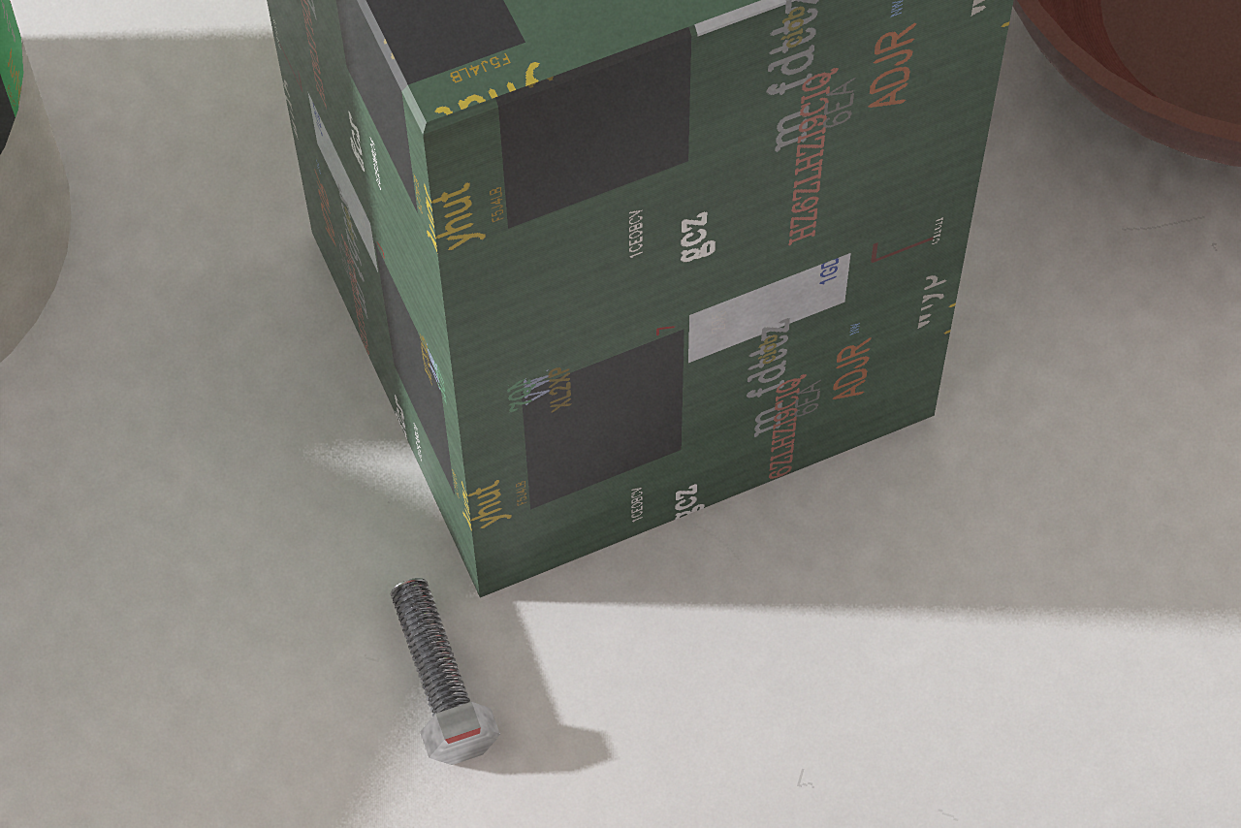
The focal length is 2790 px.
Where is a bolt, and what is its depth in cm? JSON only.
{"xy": [441, 681], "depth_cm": 40.3}
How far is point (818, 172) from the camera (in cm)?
35.2
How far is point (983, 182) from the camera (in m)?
0.452
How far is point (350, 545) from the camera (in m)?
0.421
